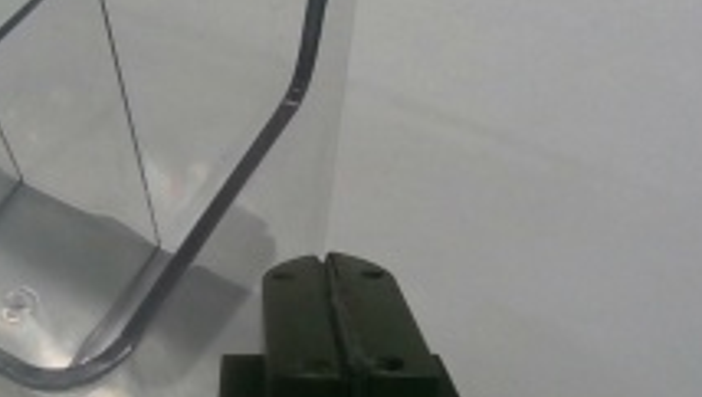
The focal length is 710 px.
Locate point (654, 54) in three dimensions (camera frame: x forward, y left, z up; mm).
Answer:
(224, -86, 41)

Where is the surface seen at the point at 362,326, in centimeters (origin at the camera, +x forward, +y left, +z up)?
(8.9, -0.1, -1.6)

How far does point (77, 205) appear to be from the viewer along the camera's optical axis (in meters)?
0.182

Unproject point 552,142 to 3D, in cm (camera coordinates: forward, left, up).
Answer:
(20.0, -5.3, 1.4)

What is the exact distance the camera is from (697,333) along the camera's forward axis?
0.556ft

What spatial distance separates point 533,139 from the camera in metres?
0.200

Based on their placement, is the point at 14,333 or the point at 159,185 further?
the point at 159,185

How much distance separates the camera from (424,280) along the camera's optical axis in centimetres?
17.1

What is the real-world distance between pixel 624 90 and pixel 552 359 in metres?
0.089

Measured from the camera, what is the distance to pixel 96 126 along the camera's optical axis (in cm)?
19.8

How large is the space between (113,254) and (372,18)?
108 millimetres

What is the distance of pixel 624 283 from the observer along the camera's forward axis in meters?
0.176

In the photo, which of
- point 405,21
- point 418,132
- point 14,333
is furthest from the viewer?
point 405,21

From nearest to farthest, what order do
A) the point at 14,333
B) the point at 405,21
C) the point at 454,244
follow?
the point at 14,333 < the point at 454,244 < the point at 405,21

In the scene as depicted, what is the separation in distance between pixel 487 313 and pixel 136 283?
0.084 m

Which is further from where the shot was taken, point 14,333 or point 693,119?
point 693,119

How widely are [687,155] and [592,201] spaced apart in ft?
0.105

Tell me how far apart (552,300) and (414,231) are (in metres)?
0.036

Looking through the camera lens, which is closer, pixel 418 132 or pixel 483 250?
pixel 483 250

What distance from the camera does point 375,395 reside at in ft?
0.254

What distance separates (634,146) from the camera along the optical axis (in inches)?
7.93

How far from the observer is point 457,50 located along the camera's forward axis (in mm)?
219
